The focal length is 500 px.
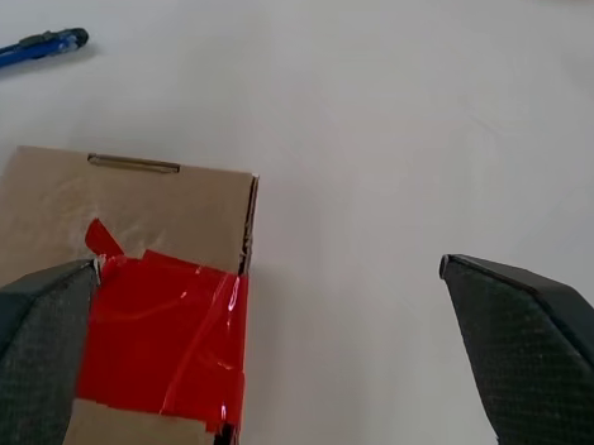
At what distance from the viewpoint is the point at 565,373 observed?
68 millimetres

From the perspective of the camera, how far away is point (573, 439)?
0.067 metres

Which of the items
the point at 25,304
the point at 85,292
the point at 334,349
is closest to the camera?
the point at 25,304

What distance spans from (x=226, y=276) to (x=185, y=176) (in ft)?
0.153

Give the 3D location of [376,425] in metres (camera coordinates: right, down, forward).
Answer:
(0.030, 0.078, 0.193)

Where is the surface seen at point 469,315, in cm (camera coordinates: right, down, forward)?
(3.2, 1.7, 9.6)

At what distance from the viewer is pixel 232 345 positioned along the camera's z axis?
0.448 feet

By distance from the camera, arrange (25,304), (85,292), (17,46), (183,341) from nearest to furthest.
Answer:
1. (25,304)
2. (85,292)
3. (183,341)
4. (17,46)

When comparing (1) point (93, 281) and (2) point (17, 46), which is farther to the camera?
(2) point (17, 46)

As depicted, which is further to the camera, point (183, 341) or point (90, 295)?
point (183, 341)

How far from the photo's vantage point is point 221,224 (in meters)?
0.166

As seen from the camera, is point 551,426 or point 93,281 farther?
point 93,281

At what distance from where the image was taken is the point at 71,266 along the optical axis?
0.306ft

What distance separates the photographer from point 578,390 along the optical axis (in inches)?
2.60

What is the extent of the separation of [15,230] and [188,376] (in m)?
0.075

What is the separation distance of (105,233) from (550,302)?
0.417 feet

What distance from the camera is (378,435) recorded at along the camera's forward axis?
0.190m

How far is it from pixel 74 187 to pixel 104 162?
0.051 ft

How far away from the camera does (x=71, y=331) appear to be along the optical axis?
0.083m

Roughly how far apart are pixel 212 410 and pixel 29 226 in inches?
3.32

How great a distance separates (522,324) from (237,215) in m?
0.108

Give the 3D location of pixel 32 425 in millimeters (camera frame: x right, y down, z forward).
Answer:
(-37, 28, 65)

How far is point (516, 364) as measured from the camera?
7.9cm
